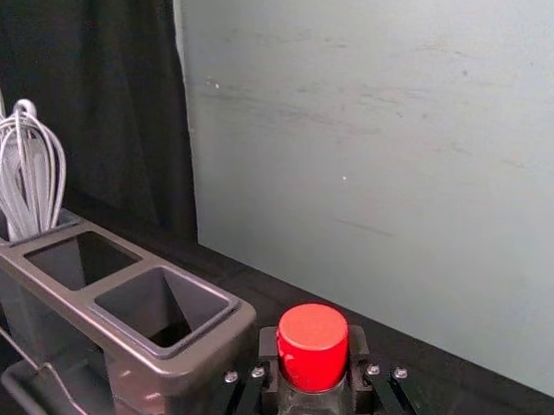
farther from camera: pixel (173, 69) than pixel (142, 301)? (Y/N) Y.
What's the straight distance from pixel (450, 315) over to pixel (304, 171)? Give it in inches. Number only. 15.4
Looking at this photo, what's the depth of pixel (450, 315)? Give it in inches. Number only. 28.7
Which is the more faraway one, pixel (550, 224) or pixel (220, 46)? pixel (220, 46)
Estimate the true distance between pixel (550, 224) and pixel (422, 304). Give it in inches. Number only. 10.7
Please report the distance between the lens and pixel (422, 304). Give it in inches. Number only. 29.7
In this image, is pixel (304, 171) over 20 inches away from the camera? (Y/N) Y.
